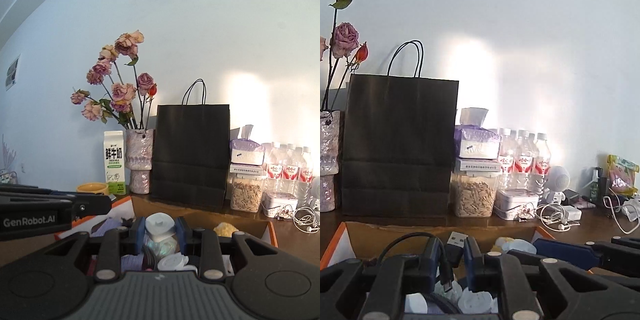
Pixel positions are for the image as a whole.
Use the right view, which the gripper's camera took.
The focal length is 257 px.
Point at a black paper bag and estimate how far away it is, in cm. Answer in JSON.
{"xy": [399, 147], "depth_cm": 56.4}
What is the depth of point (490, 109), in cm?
69.5
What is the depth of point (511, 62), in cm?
67.3
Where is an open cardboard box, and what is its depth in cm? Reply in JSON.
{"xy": [351, 236], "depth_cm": 37.3}
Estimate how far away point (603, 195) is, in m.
0.776
